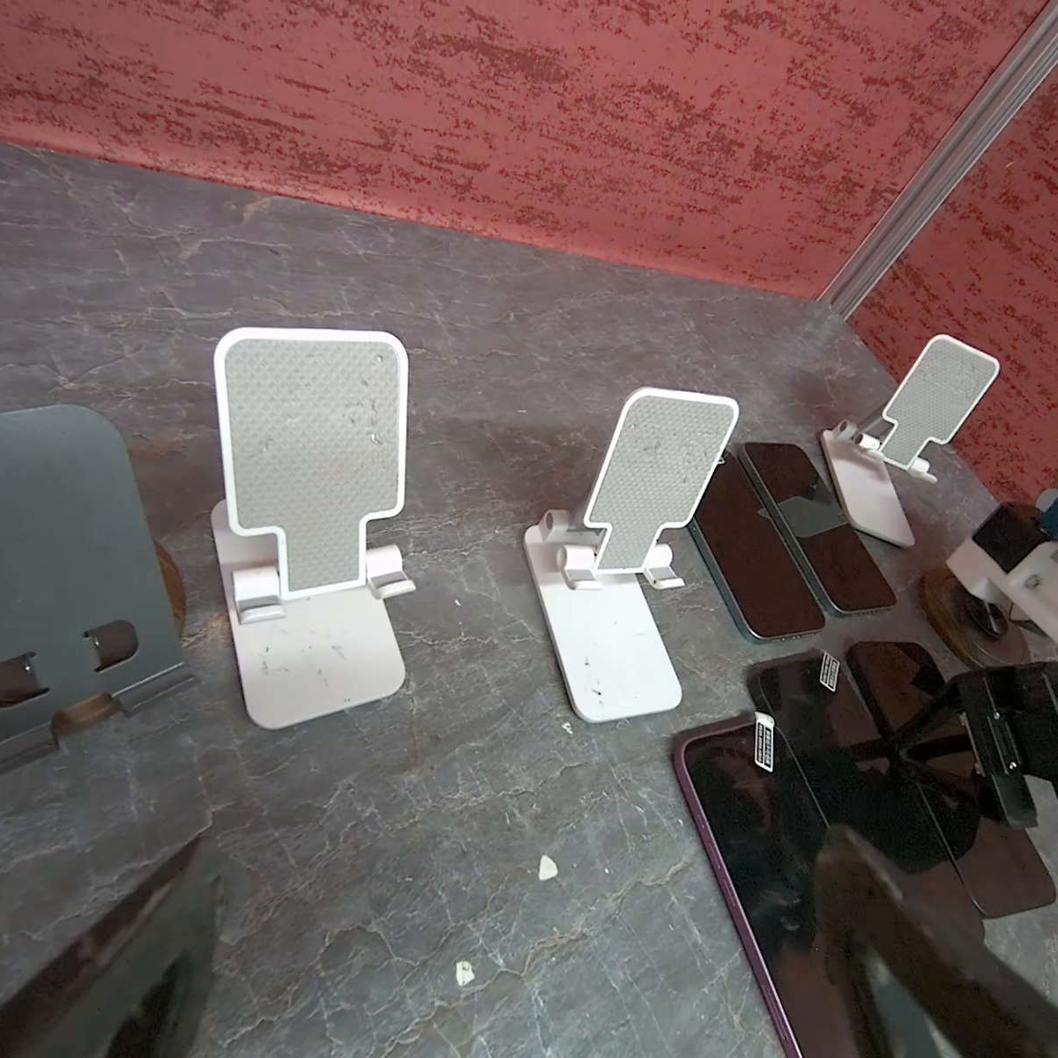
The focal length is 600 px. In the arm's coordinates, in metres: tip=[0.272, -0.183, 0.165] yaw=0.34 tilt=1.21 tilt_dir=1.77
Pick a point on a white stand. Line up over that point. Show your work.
White stand: pixel (314, 514)
Spot straight below the gripper: (356, 986)
Offset right in the image ≈ -0.049 m
Offset up in the image ≈ 0.130 m
Image right, in the arm's axes = (cos(yaw), sin(yaw)) = (cos(0.34), sin(0.34)) = (0.943, 0.333)
Image up, in the arm's axes = (-sin(yaw), cos(yaw)) = (-0.333, 0.943)
Move = offset right · image right + offset up · image up = -0.049 · (0.943, 0.333) + 0.130 · (-0.333, 0.943) = (-0.089, 0.106) m
Target = tip + move = (0.272, -0.183) + (-0.089, 0.106) = (0.183, -0.077) m
Distance to move = √((-0.089)² + 0.106²) = 0.138 m
Lined up to begin with (within 0.02 m)? 0.138 ≥ 0.02, so no
